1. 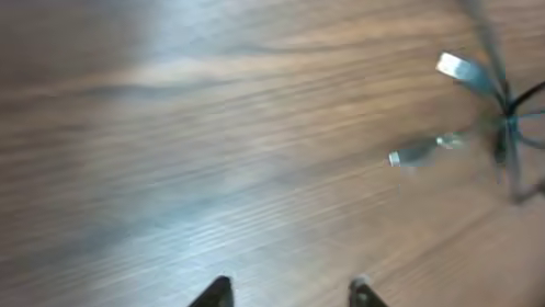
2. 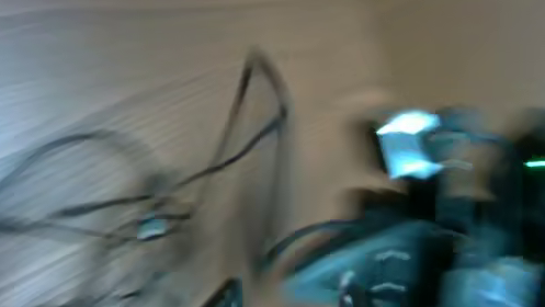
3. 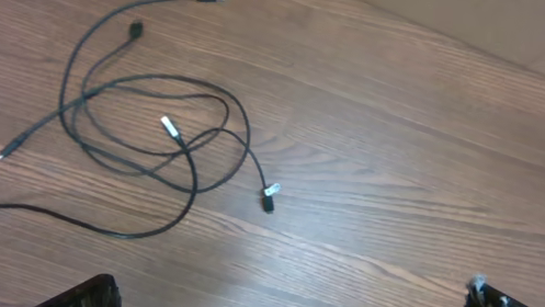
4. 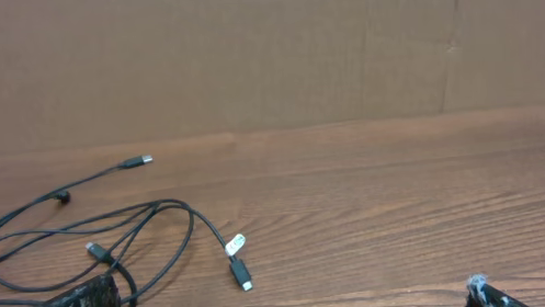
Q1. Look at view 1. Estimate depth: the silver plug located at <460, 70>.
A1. ~23.1 centimetres.

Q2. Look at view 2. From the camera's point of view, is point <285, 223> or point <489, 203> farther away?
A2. Point <285, 223>.

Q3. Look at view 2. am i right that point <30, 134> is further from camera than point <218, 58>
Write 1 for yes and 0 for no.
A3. 0

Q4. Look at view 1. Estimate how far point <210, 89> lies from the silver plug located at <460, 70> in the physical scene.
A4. ~16.5 centimetres.

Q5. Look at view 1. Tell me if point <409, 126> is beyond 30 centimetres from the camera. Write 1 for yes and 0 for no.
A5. 0

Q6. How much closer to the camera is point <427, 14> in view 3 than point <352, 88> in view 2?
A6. 22.9 centimetres.

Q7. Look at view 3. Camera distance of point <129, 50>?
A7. ~49.5 centimetres.

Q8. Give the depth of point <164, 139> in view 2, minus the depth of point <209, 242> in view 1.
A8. 24.1 centimetres.

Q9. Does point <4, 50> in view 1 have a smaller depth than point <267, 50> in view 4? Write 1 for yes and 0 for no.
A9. 1

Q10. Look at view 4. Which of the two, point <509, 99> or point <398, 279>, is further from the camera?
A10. Point <509, 99>.

